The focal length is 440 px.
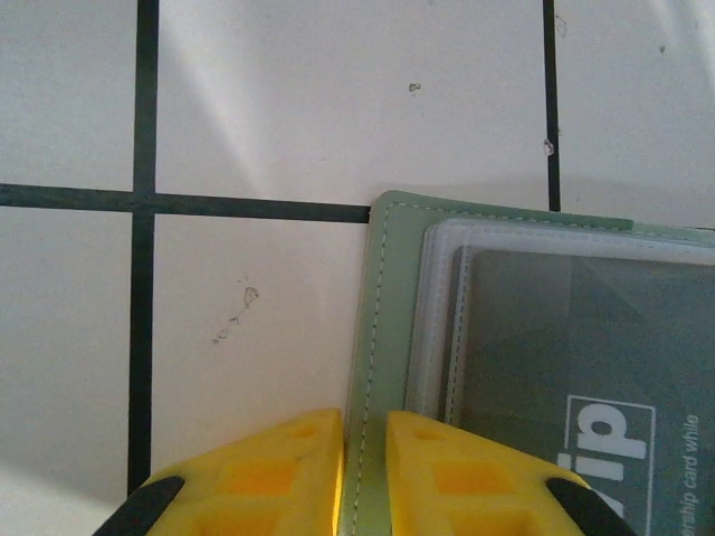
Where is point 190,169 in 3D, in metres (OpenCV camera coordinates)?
(-0.033, -0.020, 0.087)

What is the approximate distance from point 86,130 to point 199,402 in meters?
0.06

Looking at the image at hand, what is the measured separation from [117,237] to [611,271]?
0.10m

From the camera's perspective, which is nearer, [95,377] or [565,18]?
[95,377]

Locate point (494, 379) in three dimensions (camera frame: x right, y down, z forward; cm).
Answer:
(2.9, 2.3, 9.3)

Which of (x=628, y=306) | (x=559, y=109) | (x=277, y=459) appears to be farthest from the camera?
(x=559, y=109)

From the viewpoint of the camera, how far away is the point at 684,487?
0.09 meters

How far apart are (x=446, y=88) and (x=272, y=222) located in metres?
0.06

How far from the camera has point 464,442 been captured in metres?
0.07

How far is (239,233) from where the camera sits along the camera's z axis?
9.0cm

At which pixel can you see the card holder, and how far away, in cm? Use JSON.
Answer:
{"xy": [390, 279], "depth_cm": 9.8}

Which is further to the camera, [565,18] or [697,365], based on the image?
[565,18]

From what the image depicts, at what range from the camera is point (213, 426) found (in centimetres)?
8.7

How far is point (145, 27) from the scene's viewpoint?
0.282 ft

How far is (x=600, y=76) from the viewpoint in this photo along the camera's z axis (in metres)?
0.13

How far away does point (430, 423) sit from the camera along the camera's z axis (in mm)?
83

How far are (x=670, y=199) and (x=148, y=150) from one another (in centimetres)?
14.4

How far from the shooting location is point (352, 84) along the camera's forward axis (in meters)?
0.10

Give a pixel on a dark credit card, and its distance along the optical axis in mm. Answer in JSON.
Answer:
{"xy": [559, 346], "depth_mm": 93}
